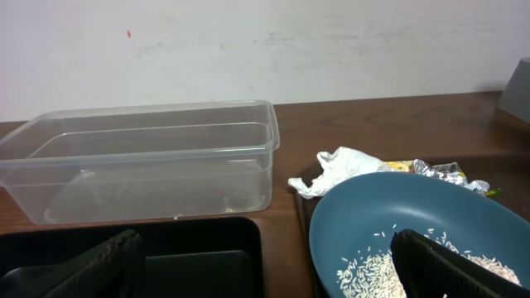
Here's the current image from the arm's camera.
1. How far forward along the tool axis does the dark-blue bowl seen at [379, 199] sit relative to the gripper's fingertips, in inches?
7.2 inches.
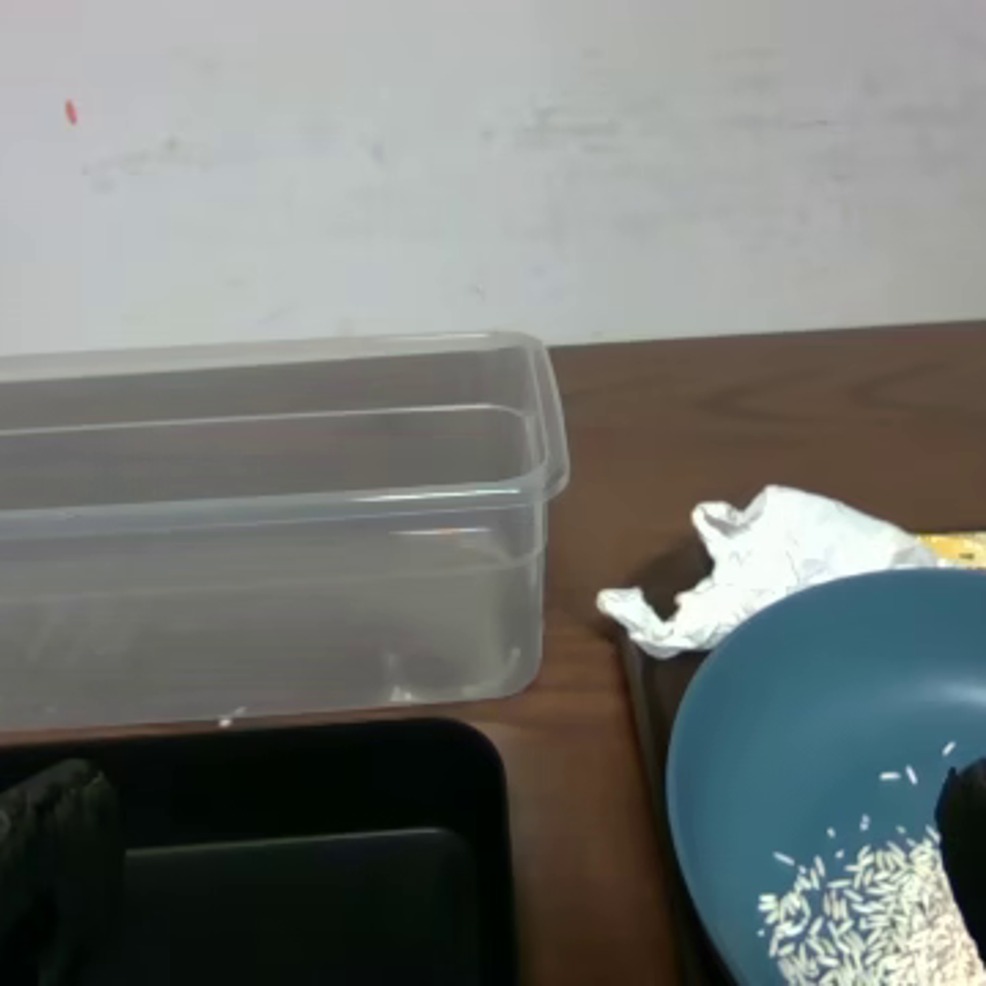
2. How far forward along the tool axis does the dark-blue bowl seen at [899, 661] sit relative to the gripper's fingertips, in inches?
7.2 inches.
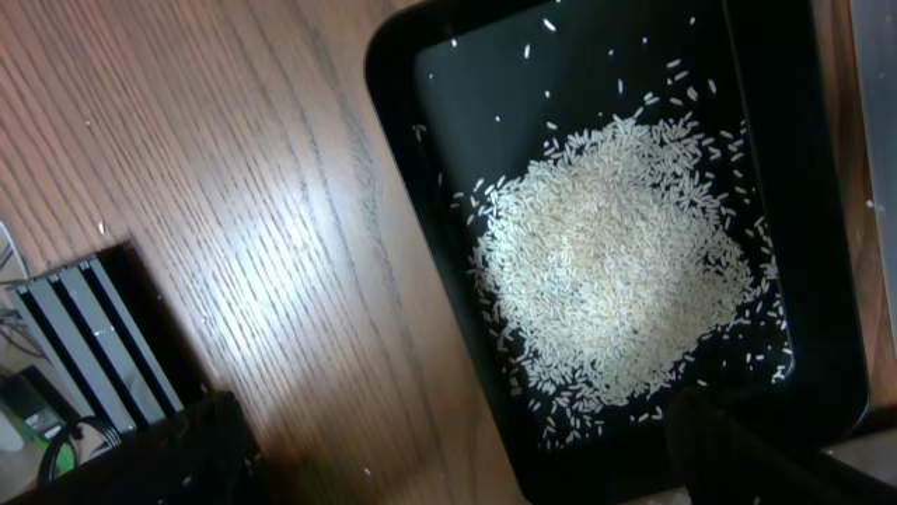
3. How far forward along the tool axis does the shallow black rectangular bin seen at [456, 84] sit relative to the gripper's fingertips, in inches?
6.9 inches.
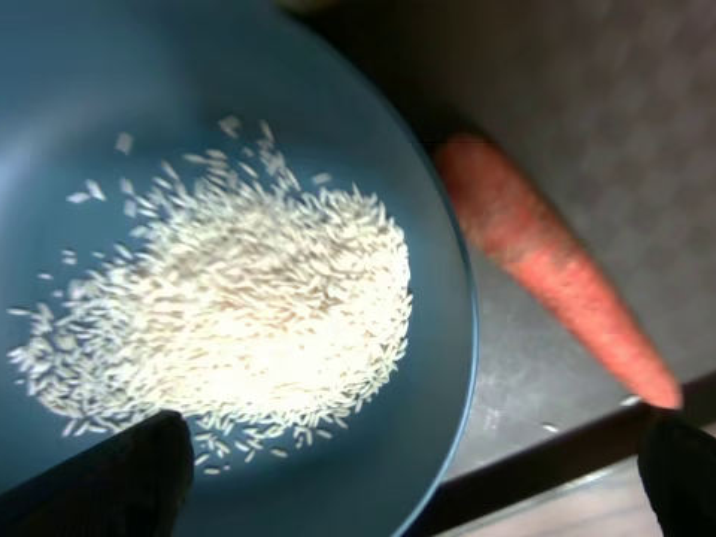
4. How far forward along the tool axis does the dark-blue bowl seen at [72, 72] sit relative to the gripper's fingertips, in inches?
3.6 inches.
